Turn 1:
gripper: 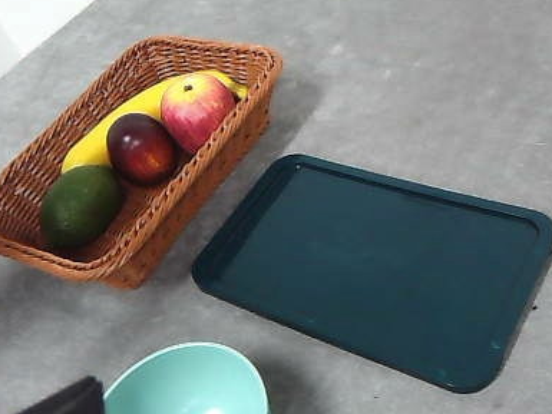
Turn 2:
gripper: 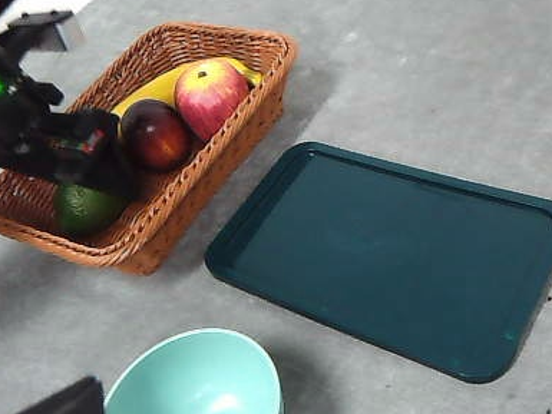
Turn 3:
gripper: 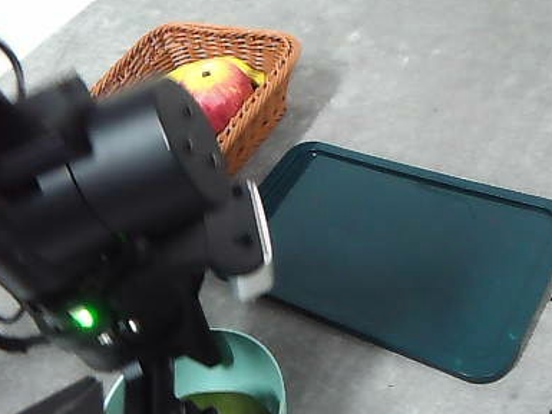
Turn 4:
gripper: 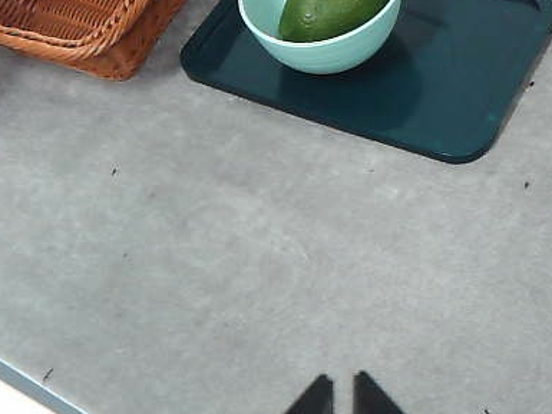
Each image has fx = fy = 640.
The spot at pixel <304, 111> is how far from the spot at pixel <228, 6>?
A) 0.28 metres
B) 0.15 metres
B)

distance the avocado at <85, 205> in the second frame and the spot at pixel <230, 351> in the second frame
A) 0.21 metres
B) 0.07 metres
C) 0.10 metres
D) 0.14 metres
A)

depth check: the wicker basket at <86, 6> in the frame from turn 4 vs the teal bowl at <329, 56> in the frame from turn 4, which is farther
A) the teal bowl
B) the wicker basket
B)

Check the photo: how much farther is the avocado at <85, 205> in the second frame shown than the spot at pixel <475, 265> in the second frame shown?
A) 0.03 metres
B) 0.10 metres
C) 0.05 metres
B)

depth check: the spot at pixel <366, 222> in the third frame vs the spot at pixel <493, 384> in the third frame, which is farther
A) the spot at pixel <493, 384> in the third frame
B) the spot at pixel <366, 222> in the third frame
B)

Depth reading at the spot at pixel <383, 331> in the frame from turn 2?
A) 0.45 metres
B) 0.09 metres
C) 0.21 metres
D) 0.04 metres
A)

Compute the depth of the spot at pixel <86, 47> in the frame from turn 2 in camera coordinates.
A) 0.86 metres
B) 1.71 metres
A)

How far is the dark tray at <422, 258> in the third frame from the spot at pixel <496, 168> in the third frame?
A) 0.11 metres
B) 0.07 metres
A)

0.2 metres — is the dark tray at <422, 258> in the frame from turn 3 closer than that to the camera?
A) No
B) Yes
A)

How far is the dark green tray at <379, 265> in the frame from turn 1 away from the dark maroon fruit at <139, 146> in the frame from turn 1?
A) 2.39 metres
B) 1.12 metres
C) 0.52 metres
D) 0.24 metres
D)

